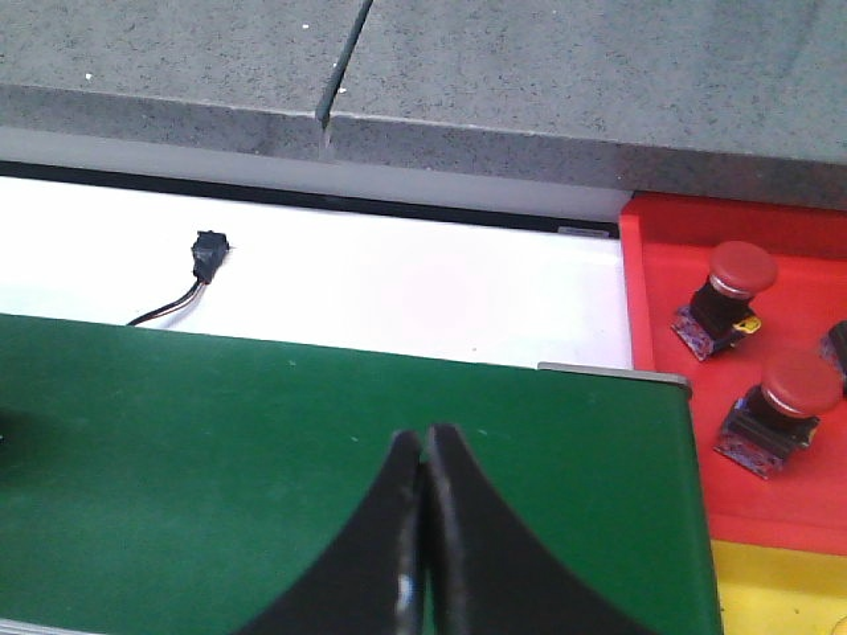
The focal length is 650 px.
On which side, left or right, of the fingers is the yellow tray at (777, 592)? right
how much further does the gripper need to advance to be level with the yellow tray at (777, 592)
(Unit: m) roughly 0.165 m
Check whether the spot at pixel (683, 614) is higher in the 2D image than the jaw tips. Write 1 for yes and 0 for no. 0
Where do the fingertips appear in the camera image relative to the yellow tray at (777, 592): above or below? above
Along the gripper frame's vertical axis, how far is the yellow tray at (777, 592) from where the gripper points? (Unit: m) down 0.185 m
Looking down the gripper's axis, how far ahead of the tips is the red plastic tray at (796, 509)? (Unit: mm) roughly 202 mm
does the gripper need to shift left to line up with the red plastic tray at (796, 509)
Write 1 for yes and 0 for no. 0
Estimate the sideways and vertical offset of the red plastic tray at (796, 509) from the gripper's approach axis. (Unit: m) right 0.202 m and down 0.163 m
